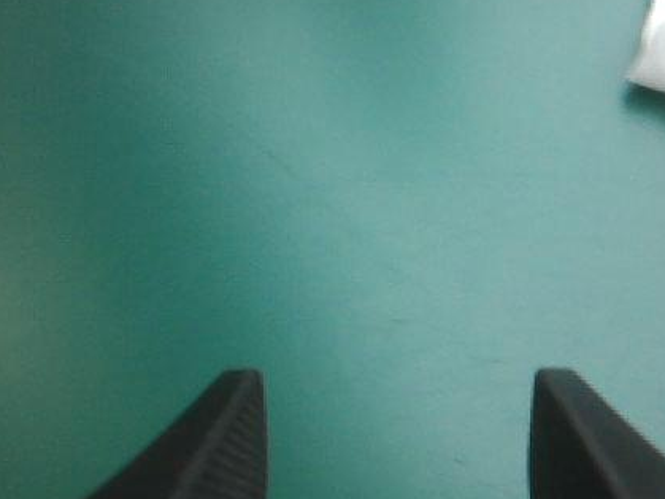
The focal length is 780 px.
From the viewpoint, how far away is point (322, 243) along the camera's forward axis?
359 mm

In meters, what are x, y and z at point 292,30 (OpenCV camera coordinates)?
(-0.020, -0.112, 0.402)

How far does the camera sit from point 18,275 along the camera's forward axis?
373mm

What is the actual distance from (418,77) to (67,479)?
0.238 m

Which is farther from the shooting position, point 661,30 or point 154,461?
point 661,30

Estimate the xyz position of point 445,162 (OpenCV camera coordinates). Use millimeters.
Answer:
(53, -41, 365)

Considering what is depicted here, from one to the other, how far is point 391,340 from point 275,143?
0.113 metres

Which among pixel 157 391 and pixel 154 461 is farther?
pixel 157 391

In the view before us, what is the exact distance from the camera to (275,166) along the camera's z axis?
1.232 feet

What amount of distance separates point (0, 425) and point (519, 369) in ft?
0.723

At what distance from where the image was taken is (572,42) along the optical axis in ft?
1.245

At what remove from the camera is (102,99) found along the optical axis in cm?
40.1

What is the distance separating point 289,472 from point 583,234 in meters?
0.163

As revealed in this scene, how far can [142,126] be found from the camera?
39.3 cm

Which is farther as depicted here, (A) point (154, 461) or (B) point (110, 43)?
(B) point (110, 43)

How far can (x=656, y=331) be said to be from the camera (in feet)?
1.068

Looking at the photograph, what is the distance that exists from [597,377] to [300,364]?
125 mm

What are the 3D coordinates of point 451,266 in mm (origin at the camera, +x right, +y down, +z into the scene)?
(53, 8, 347)

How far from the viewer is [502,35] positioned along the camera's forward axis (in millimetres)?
386

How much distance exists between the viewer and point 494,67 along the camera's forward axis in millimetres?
380

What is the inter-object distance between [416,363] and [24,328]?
0.174 meters
